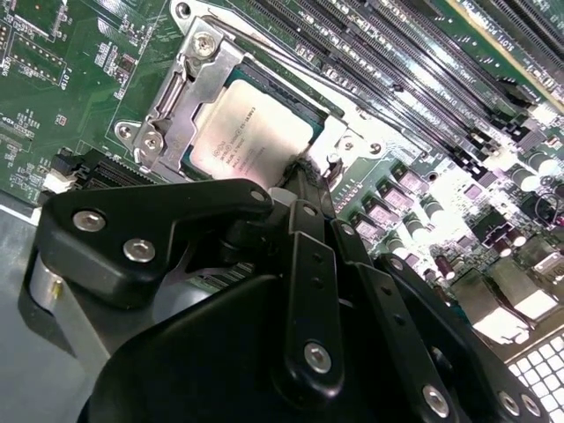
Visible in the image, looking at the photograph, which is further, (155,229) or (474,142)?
(474,142)

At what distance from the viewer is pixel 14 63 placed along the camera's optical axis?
139 millimetres

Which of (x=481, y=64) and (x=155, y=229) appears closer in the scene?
(x=155, y=229)

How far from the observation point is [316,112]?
0.472 feet

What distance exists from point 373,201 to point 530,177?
0.069 m

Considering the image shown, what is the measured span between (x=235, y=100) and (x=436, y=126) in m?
0.085

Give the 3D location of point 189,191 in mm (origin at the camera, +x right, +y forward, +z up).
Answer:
(-26, 99, 5)

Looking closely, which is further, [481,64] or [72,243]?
[481,64]

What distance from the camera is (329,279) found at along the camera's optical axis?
88 mm

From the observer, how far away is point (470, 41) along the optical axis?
131 millimetres

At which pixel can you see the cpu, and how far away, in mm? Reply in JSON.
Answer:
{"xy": [251, 132], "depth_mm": 144}

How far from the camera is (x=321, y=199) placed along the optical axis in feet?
0.465

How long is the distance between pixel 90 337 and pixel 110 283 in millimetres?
11

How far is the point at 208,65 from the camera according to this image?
13.3 centimetres

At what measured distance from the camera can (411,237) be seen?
0.559ft

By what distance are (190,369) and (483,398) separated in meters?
0.067

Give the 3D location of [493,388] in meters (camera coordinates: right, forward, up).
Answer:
(0.050, 0.081, -0.042)

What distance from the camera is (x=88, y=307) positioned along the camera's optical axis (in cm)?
6.9
